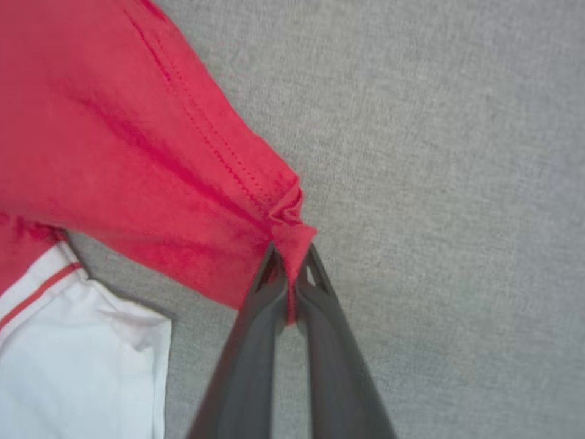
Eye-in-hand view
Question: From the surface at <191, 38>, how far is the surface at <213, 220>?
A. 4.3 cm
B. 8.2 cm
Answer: B

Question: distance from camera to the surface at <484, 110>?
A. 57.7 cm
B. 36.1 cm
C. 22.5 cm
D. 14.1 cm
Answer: D

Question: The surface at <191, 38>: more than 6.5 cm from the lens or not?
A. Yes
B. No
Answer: A

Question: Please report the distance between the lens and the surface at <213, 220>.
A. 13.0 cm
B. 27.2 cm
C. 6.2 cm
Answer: A

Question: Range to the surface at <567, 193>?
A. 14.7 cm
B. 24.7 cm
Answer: A

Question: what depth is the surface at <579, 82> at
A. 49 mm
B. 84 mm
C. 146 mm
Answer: C

